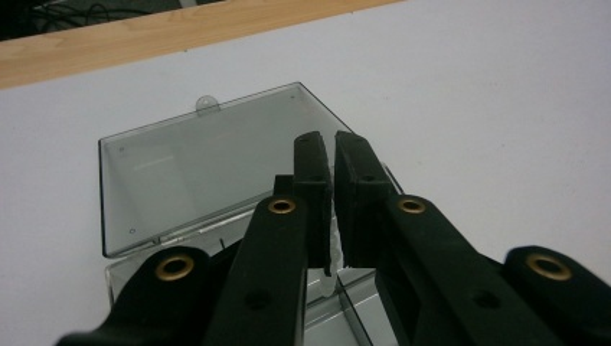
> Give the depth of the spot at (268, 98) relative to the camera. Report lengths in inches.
~11.8 in
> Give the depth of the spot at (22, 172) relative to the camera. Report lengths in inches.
~9.6 in
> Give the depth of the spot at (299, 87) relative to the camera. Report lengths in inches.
~12.2 in
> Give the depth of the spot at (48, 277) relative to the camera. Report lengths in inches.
~8.1 in
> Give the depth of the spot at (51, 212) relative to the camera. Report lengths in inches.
~9.0 in
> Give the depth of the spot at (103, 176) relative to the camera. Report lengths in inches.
~9.4 in
